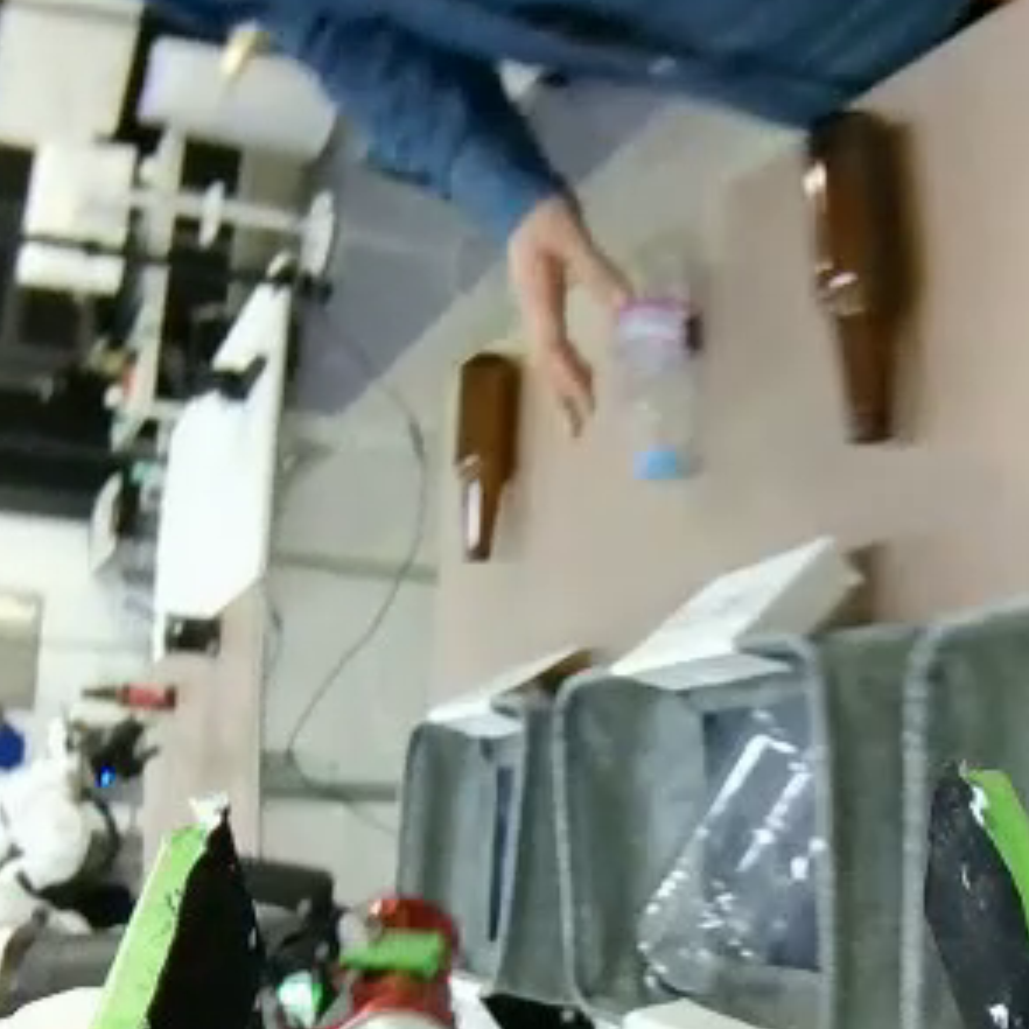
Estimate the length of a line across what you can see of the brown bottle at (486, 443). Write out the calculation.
Actual size ≈ 19.1 cm
Edge pixels: (481, 558), (490, 355)
Size in the image = √((490 − 481)² + (558 − 355)²) = 203 px
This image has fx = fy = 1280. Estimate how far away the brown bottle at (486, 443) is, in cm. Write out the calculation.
Distance from the camera = focal length × actual size ÷ size in the image = 1280 × 19.1 ÷ 203 = 120.4 cm
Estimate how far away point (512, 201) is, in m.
0.905
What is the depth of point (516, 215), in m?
0.909
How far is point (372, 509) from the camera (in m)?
3.358
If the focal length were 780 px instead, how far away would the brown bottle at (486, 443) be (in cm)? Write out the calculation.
Distance from the camera = focal length × actual size ÷ size in the image = 780 × 19.1 ÷ 203 = 73.4 cm
